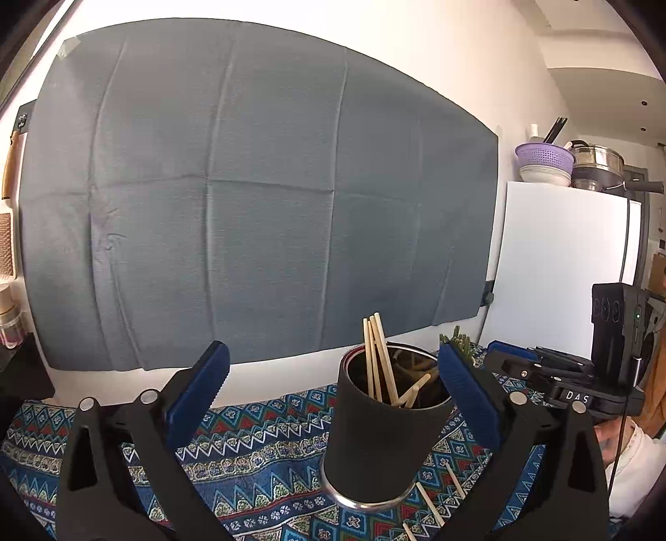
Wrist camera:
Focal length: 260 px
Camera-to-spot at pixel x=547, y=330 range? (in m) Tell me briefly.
It's about 0.584 metres away.
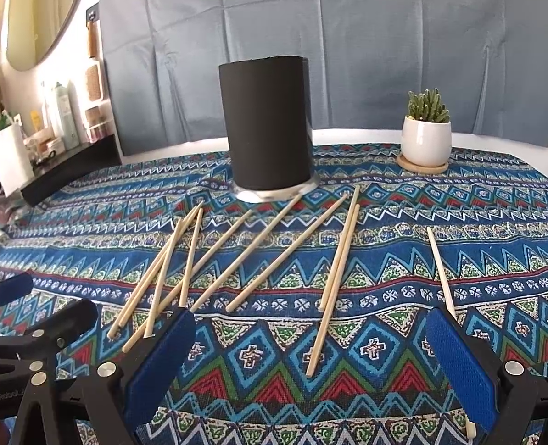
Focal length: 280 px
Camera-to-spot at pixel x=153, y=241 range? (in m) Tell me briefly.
It's about 0.279 metres away.
